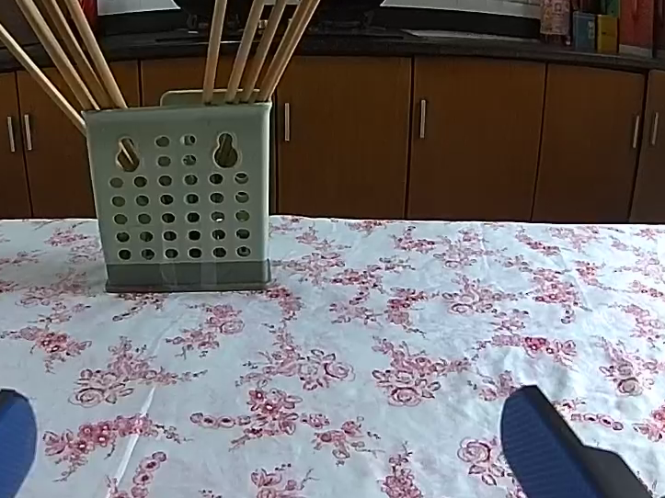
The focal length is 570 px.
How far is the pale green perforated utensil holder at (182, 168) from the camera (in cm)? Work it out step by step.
Real size: about 12.6 cm
Edges: (93, 191), (268, 191)
Apparent size = 268 - 93 = 175 px
Distance = focal length * real size / apparent size = 570 * 12.6 / 175 = 41.0 cm
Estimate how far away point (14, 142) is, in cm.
154.3
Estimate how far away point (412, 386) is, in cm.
31.2
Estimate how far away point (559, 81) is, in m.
1.449
